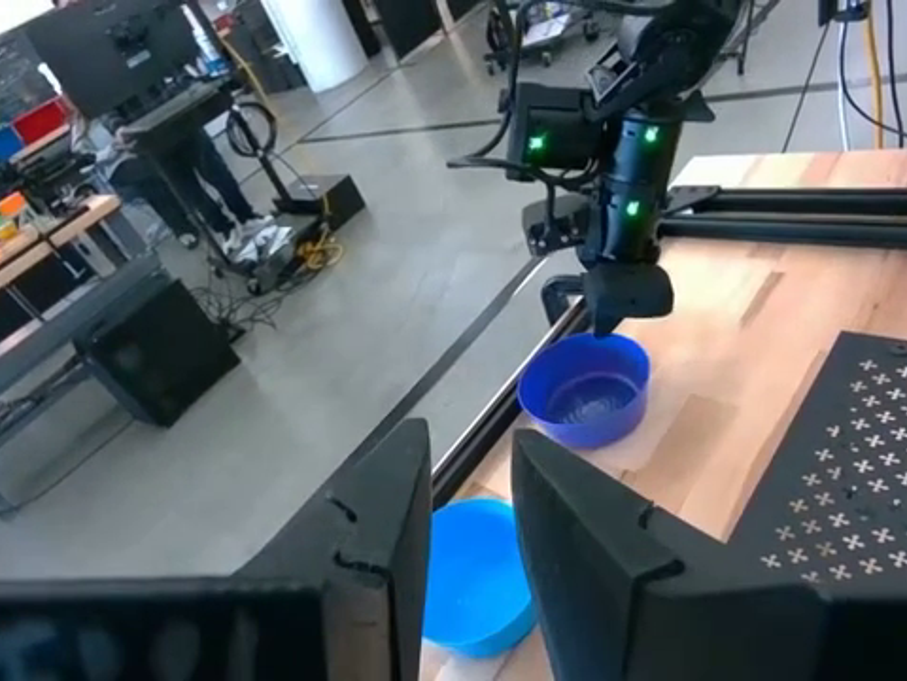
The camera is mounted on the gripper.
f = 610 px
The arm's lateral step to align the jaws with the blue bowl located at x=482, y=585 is 4.2 cm to the right.
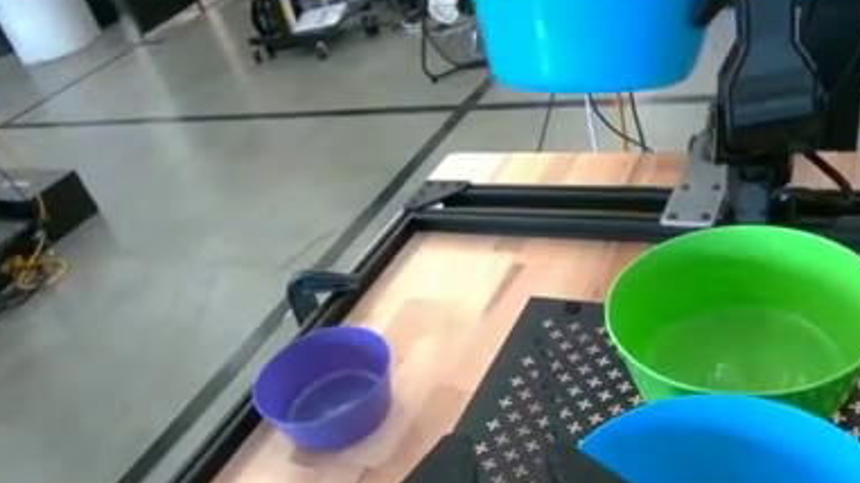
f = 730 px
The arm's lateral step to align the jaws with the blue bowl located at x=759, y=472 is 11.2 cm to the right.
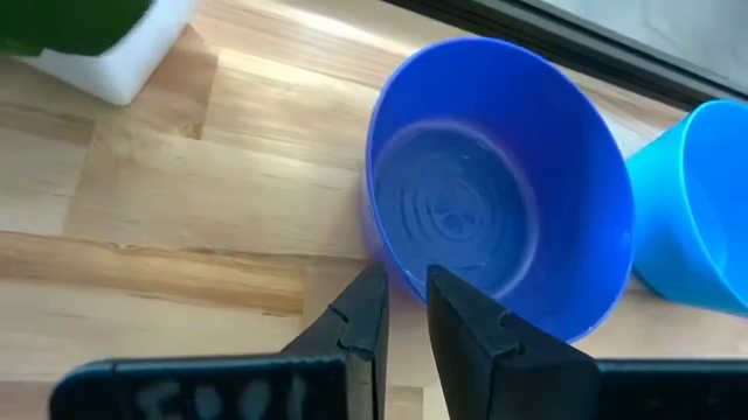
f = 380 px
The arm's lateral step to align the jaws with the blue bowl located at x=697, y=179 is 19.0 cm to the right.
